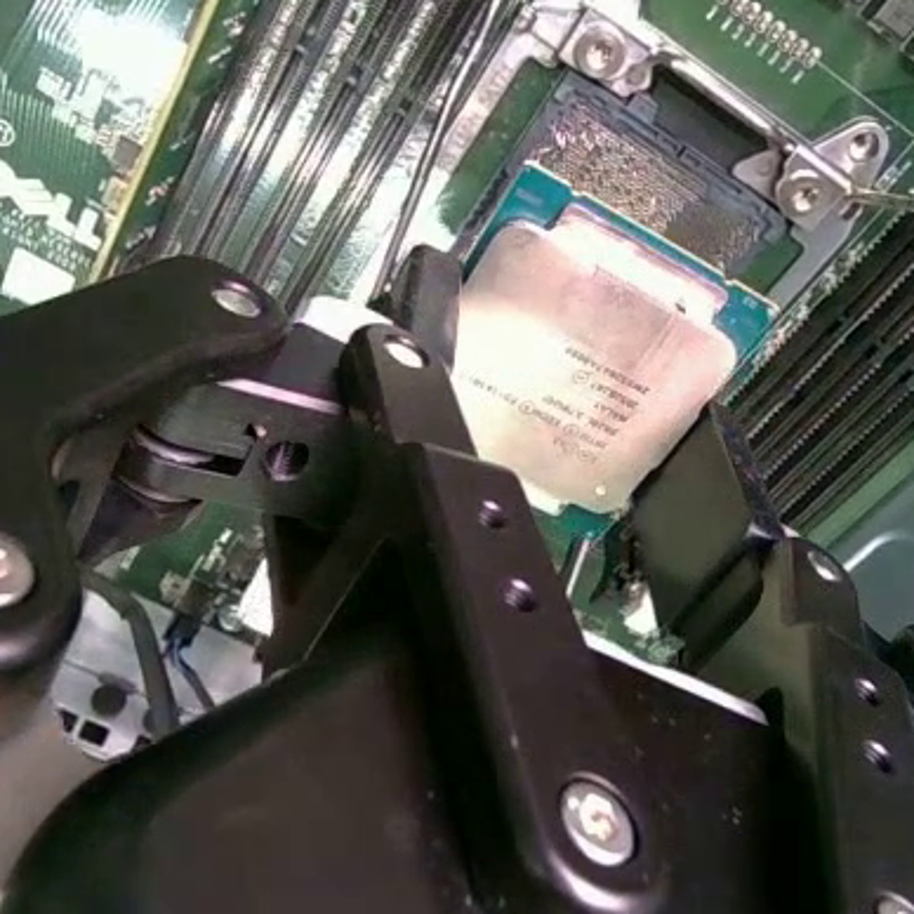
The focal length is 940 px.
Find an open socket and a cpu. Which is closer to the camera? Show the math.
Open socket: at (651, 156), depth ≈ 17.4 cm
Cpu: at (594, 356), depth ≈ 14.7 cm
Comparison: 14.7 < 17.4
Closer to the camera: cpu
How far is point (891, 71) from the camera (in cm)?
16.5
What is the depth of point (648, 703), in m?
0.089
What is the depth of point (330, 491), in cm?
11.2
